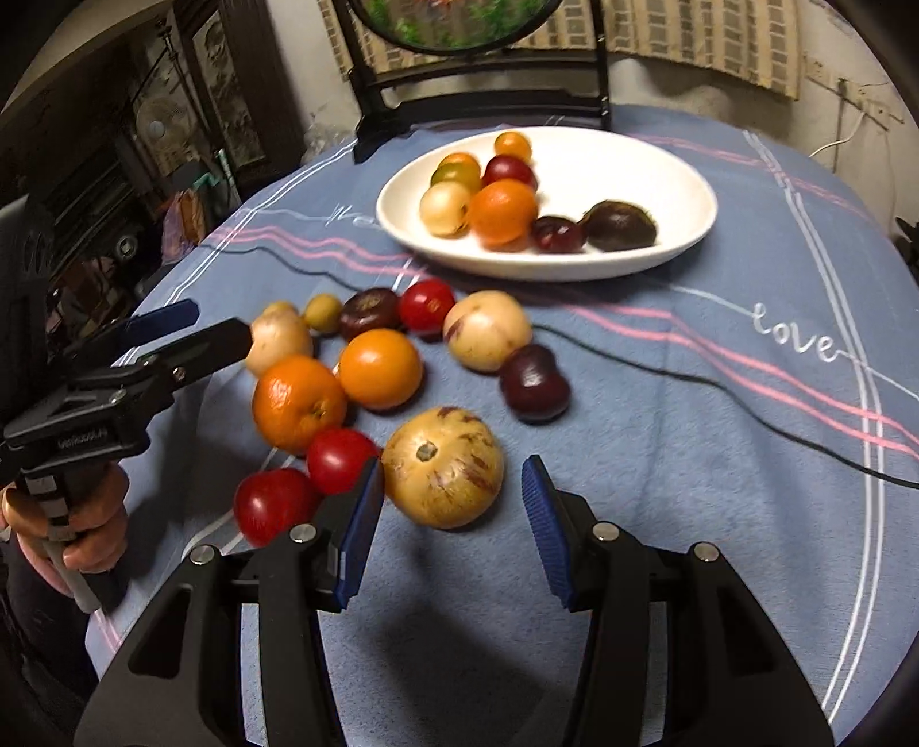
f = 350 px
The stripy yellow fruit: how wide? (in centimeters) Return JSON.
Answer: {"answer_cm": 4.3}
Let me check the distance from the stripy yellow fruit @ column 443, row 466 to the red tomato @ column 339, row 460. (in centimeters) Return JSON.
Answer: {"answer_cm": 4.4}
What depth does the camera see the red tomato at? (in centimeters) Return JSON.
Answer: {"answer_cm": 12.9}
